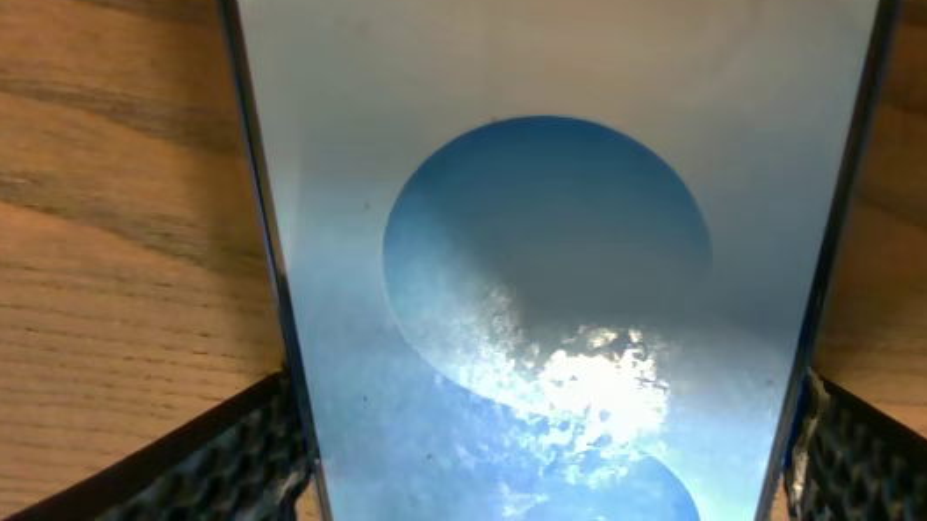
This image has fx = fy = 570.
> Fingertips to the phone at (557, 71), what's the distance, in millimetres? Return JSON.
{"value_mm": 57}
